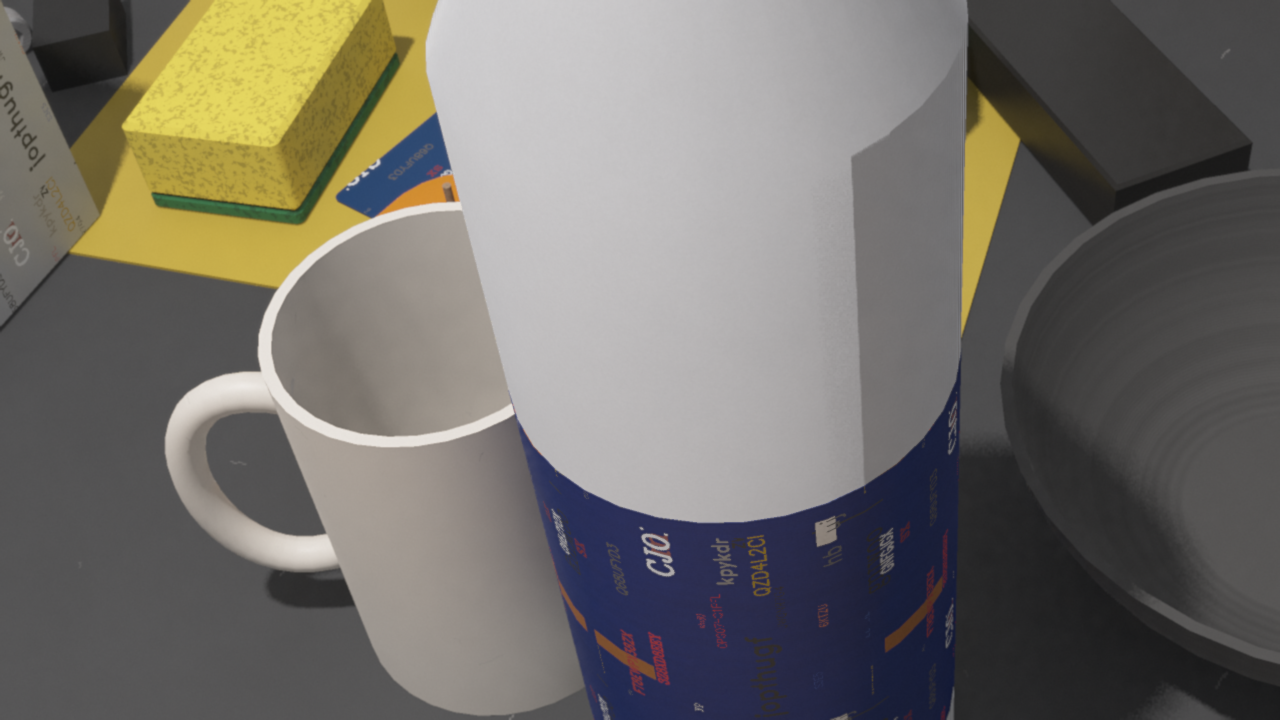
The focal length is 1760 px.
true distance pixel (x=309, y=191) to the mug @ (x=403, y=501) ... 0.241 m
the mug @ (x=403, y=501) vs the block @ (x=1097, y=101) farther ... the block
true distance the block @ (x=1097, y=101) to the sponge @ (x=262, y=105) ... 0.280 m
camera depth of pixel (x=591, y=256) ... 0.270 m
dist pixel (x=451, y=423) to pixel (x=662, y=663) ... 0.165 m
the sponge @ (x=262, y=105) depth from viewpoint ... 0.604 m
pixel (x=1246, y=644) distance from pixel (x=212, y=717) ... 0.270 m
nearer of pixel (x=1246, y=644) and pixel (x=212, y=717) ... pixel (x=1246, y=644)
